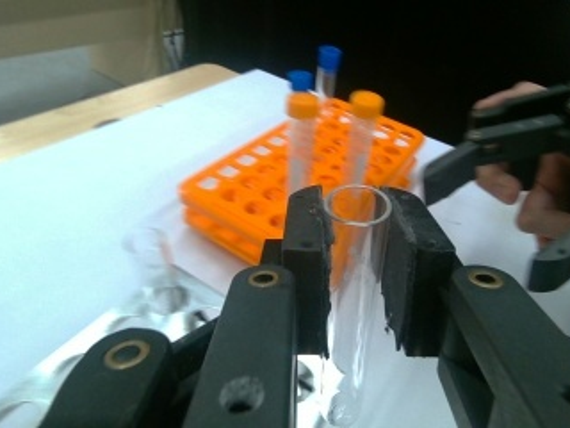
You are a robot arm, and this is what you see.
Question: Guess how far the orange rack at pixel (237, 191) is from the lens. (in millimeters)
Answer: 296

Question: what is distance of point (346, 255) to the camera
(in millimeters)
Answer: 90

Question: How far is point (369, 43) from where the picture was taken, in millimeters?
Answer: 1093

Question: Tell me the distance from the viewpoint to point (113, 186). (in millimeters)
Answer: 360

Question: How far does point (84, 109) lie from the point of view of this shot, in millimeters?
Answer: 499

